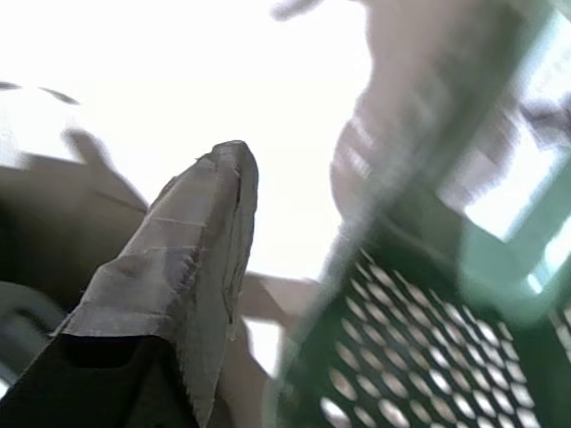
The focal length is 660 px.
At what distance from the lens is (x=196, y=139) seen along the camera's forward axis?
60.3 cm

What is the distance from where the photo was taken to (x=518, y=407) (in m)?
0.501

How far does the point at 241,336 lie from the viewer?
2.227ft

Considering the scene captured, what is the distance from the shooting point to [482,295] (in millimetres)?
636

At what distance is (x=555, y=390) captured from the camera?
1.695 feet

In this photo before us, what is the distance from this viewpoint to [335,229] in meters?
0.626

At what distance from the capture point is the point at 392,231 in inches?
24.85

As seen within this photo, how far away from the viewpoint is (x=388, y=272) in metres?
0.590
